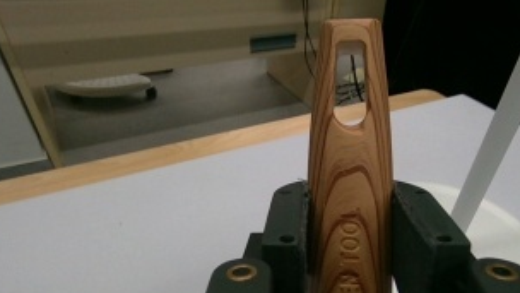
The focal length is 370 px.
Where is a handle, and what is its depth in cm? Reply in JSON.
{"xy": [349, 158], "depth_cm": 9.3}
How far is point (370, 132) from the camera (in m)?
0.094
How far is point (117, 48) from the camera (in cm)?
130.1
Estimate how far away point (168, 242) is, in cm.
34.2
